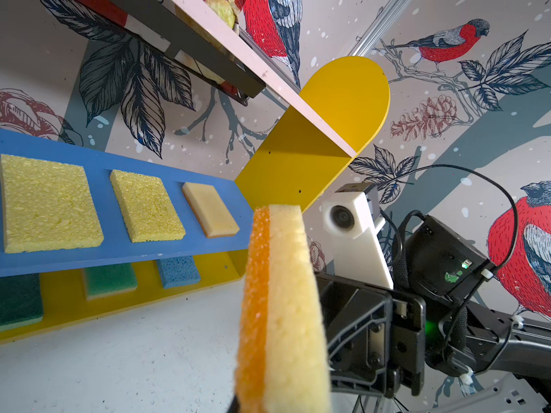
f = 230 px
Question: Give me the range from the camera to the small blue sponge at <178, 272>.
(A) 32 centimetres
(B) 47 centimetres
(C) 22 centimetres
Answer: B

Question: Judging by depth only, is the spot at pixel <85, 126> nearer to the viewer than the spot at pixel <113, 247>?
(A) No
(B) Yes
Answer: A

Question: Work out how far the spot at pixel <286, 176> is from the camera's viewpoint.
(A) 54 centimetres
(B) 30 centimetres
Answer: A

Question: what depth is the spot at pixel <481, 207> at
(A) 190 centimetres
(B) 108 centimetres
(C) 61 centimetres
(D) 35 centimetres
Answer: C

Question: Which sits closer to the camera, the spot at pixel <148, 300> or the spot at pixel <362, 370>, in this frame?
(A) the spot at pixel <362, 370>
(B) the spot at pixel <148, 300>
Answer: A

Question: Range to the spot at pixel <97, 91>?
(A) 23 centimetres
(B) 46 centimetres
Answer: B

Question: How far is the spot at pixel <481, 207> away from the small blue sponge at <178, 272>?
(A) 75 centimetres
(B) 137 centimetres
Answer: A

